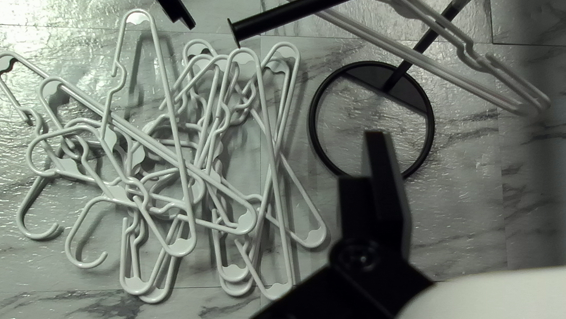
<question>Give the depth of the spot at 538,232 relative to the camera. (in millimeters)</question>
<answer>Approximately 673 mm.</answer>
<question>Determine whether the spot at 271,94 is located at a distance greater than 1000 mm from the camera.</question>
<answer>no</answer>
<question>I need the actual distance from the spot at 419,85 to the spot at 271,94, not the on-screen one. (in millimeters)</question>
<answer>roughly 190 mm</answer>
